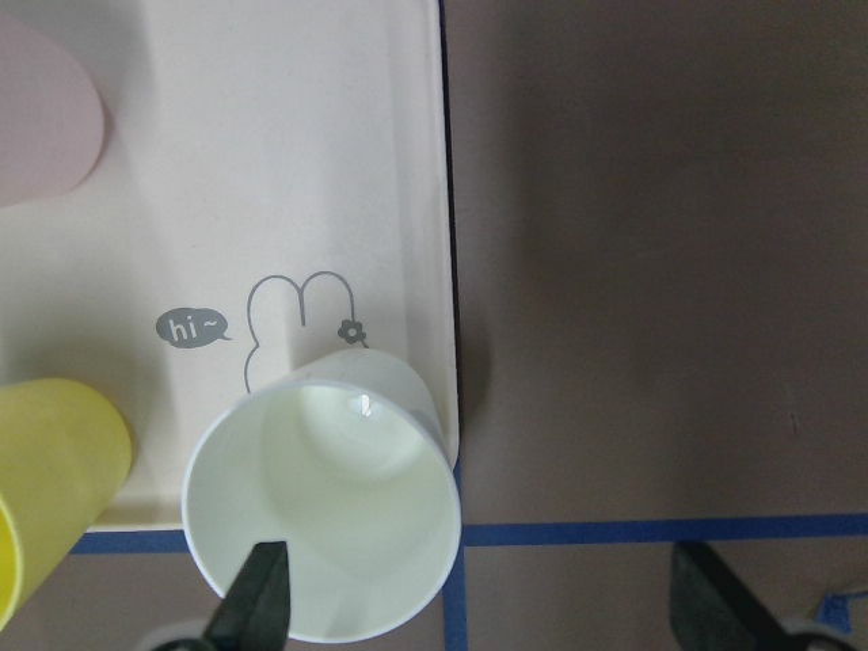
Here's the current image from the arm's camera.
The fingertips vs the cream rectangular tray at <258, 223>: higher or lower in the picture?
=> The fingertips are lower in the picture.
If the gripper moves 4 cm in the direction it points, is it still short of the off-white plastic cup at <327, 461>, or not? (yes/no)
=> yes
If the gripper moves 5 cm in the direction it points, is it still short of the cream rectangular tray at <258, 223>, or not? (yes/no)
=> yes
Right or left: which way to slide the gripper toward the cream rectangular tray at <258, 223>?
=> To grasp the cream rectangular tray at <258, 223>, the jaws have to slide left.
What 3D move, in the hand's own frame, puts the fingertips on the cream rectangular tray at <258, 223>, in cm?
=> In the end effector's own frame, reaching the cream rectangular tray at <258, 223> takes a move of 8.1 cm left, 8.8 cm up and 8.8 cm forward.
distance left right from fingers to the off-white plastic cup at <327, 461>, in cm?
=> The lateral shift required before the jaws line up with the off-white plastic cup at <327, 461> is 5.8 cm left.
